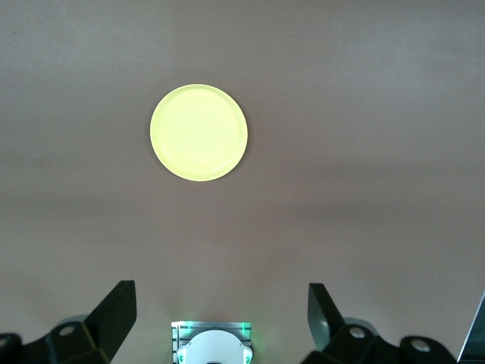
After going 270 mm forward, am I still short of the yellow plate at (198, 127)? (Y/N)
Y
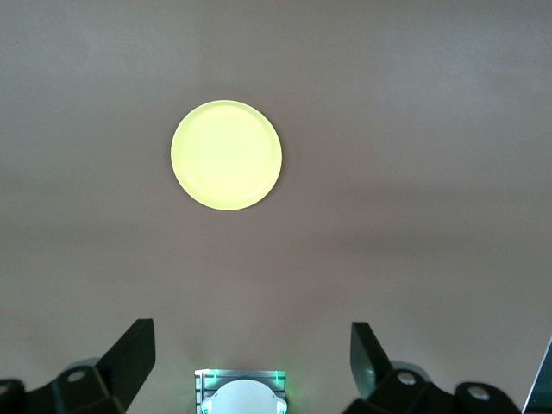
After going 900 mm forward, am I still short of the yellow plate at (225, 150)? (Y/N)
N
